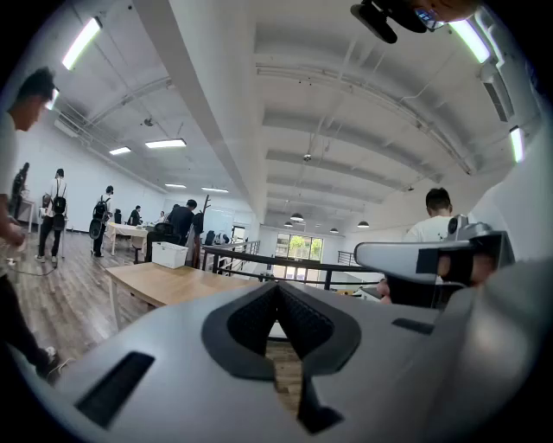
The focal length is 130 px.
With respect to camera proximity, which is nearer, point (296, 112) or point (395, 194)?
point (296, 112)

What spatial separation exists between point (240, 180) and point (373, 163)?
3.883 meters

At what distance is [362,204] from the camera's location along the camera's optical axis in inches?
230.89

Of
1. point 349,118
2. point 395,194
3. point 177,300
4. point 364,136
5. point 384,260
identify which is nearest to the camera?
point 384,260

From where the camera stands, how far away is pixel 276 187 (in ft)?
18.820

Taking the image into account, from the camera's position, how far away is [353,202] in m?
5.802

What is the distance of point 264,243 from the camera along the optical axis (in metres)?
5.589

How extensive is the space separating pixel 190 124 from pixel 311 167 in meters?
3.731

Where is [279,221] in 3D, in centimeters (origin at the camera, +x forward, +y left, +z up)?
(577.7, -19.6, -16.1)

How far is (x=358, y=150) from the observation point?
2.933 metres

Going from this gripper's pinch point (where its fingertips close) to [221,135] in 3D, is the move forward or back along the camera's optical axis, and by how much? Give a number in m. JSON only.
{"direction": "forward", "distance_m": 1.006}

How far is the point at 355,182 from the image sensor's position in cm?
451.5

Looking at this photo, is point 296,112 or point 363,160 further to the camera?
point 363,160

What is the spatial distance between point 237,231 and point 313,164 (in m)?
3.839

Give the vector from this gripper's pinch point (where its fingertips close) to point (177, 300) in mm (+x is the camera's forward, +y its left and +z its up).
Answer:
(508, 617, -468)

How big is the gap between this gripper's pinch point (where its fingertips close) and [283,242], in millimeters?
5553

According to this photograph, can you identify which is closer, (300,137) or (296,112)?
(296,112)

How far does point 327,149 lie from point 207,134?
2389mm

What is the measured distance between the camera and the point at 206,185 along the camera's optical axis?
5253 millimetres

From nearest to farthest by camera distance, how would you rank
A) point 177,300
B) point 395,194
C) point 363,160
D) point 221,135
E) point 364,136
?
point 177,300 < point 221,135 < point 364,136 < point 363,160 < point 395,194

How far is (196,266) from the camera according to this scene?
1.645 meters

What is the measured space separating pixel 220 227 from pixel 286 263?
4.407 metres

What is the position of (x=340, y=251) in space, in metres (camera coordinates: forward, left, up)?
(5.608, -3.074, -1.588)

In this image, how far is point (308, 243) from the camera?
218.86 inches

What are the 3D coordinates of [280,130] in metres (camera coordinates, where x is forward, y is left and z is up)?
(2.808, -0.128, 2.113)

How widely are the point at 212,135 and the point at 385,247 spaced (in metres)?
1.522

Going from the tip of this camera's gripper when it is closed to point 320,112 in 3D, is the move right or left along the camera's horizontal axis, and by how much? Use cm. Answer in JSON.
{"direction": "right", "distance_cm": 89.7}
